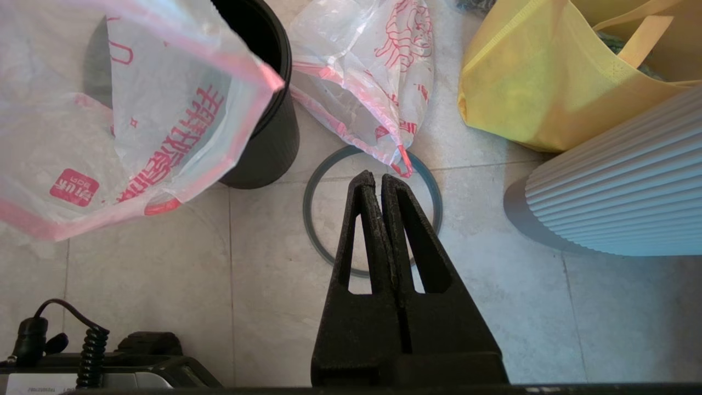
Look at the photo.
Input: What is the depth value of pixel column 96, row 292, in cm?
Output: ~64.4 cm
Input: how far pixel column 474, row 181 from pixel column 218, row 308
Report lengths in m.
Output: ~0.529 m
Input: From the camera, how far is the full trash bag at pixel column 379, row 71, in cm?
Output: ~56.2 cm
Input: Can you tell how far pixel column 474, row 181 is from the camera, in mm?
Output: ~672 mm
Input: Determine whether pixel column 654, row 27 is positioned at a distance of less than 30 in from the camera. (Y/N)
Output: Y
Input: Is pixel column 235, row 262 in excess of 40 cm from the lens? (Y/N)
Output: Y
